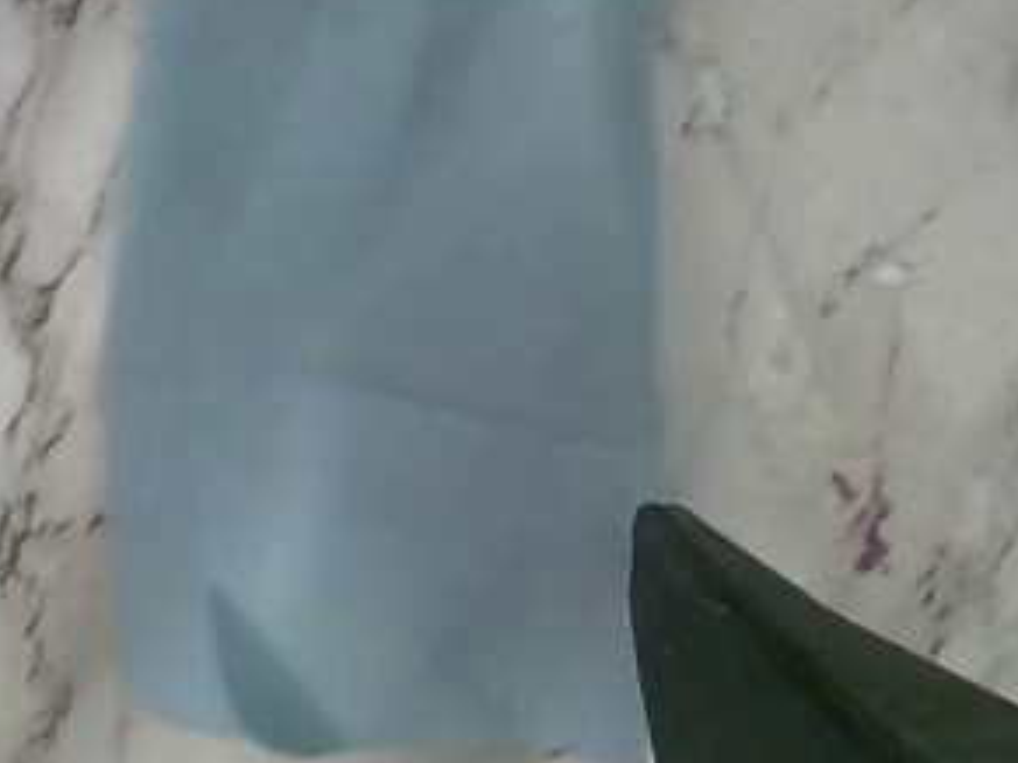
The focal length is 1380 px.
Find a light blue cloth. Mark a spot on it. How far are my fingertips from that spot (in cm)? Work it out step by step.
Where the fingertips would meet: at (306, 537), depth ≈ 14.9 cm
Light blue cloth: at (383, 379), depth ≈ 17.7 cm
Forward = object depth - fingertip depth = 17.7 - 14.9 = 2.8 cm
Right of the fingertips ≈ 0.9 cm
Down from the fingertips ≈ -1.7 cm
Distance = √(forward² + right² + down²) = √(2.8² + 0.9² + (-1.7)²) = 3.4 cm
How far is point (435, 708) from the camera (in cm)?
18.8
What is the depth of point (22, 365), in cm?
18.1
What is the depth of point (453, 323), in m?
0.17
